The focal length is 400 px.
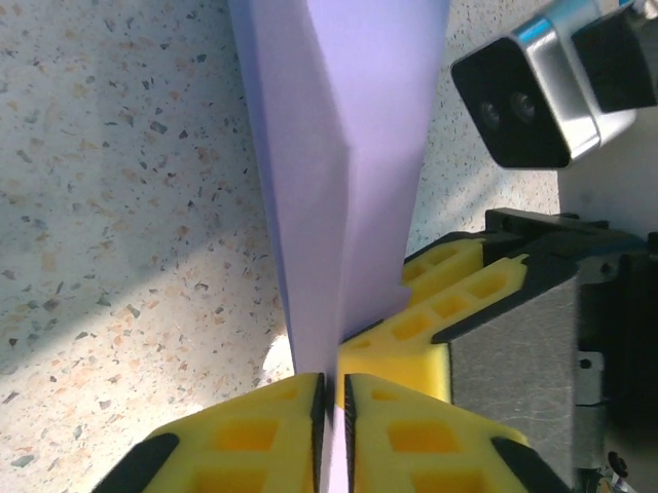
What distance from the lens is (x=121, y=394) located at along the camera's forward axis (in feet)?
0.39

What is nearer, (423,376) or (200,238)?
(423,376)

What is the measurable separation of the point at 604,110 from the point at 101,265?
0.466 ft

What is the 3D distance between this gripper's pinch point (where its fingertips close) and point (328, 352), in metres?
0.02

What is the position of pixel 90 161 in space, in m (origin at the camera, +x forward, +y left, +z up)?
(0.111, 0.067, 0.024)

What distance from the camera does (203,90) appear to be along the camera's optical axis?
0.13m

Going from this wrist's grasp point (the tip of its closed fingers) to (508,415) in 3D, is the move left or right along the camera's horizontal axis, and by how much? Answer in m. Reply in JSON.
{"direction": "right", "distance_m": 0.043}

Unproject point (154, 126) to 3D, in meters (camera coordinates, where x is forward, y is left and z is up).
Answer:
(0.122, 0.053, 0.036)

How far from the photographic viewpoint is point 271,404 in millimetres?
74

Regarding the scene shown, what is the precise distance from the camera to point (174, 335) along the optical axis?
0.419ft

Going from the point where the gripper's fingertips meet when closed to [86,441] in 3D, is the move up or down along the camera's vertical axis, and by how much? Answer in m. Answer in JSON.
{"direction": "down", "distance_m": 0.021}

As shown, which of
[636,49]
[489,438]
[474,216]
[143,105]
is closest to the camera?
[489,438]

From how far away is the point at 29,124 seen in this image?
10.2 cm

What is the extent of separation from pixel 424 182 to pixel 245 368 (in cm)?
12.8

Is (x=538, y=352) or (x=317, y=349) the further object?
(x=317, y=349)

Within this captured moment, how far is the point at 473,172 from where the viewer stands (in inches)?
9.40

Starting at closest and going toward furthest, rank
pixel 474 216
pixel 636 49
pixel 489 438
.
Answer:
pixel 489 438
pixel 636 49
pixel 474 216

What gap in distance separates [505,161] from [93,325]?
0.450 ft

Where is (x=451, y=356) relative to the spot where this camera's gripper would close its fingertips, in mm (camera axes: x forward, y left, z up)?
(1, -28, 8)

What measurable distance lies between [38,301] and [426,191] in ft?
0.56

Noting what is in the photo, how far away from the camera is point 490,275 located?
0.11 meters

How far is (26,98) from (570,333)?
0.488 ft

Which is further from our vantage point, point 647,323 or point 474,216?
point 474,216

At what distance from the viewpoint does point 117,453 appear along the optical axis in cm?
11.8

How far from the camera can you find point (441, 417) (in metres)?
0.07

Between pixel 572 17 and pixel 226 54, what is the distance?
102 millimetres

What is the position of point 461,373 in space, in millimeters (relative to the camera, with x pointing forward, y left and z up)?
(95, -31, -30)
